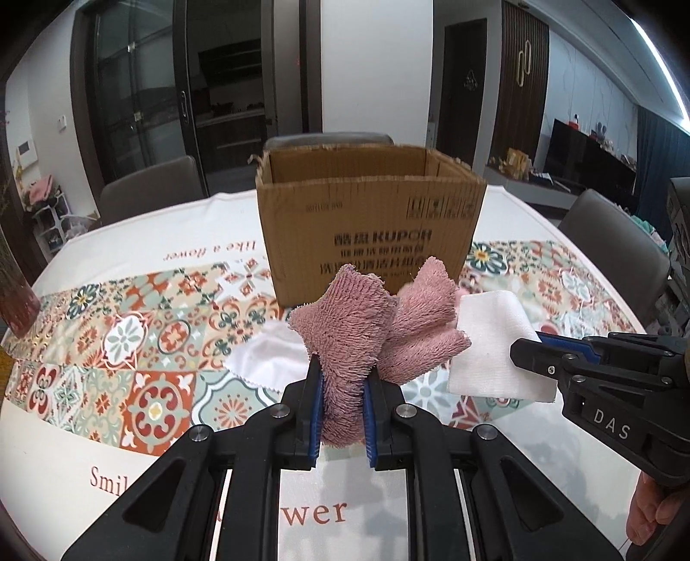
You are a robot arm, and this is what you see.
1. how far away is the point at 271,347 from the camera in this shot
10.0 inches
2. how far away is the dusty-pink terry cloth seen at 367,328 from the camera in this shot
3.8 inches
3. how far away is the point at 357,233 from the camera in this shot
9.8 inches
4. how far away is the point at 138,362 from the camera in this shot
9.6 inches
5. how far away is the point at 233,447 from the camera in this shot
2.5 inches
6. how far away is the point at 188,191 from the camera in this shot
23.3 inches
